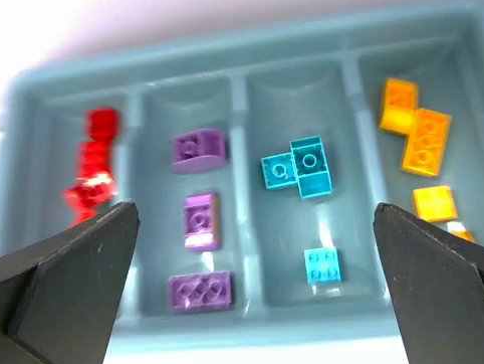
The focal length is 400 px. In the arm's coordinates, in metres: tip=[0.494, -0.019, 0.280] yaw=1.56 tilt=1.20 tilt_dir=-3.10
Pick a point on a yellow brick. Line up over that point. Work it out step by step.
Yellow brick: at (434, 200)
Where the gripper would land: (296, 266)
Gap right in the picture ≈ 0.135 m
Gap up in the picture ≈ 0.057 m
Picture right, in the arm's axes = (cos(yaw), sin(yaw)) = (cos(1.56), sin(1.56)) = (0.011, 1.000)
Picture up, in the arm's axes = (-sin(yaw), cos(yaw)) = (-1.000, 0.011)
Move = gap right × picture right + gap up × picture up = 0.135 × (0.011, 1.000) + 0.057 × (-1.000, 0.011) = (-0.056, 0.136) m
New position = tip + move = (0.494, -0.019) + (-0.056, 0.136) = (0.438, 0.117) m
Distance to move = √((-0.056)² + 0.136²) = 0.147 m
Lined up already (within 0.02 m)? 0.147 ≥ 0.02, so no
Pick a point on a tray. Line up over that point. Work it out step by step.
Tray: at (273, 86)
Where the gripper would land: (296, 266)
Gap right in the picture ≈ -0.019 m
Gap up in the picture ≈ 0.198 m
Picture right, in the arm's axes = (cos(yaw), sin(yaw)) = (cos(1.56), sin(1.56)) = (0.011, 1.000)
Picture up, in the arm's axes = (-sin(yaw), cos(yaw)) = (-1.000, 0.011)
Move = gap right × picture right + gap up × picture up = -0.019 × (0.011, 1.000) + 0.198 × (-1.000, 0.011) = (-0.198, -0.017) m
New position = tip + move = (0.494, -0.019) + (-0.198, -0.017) = (0.296, -0.036) m
Distance to move = √((-0.198)² + (-0.017)²) = 0.199 m
Lined up already (within 0.02 m)? 0.199 ≥ 0.02, so no
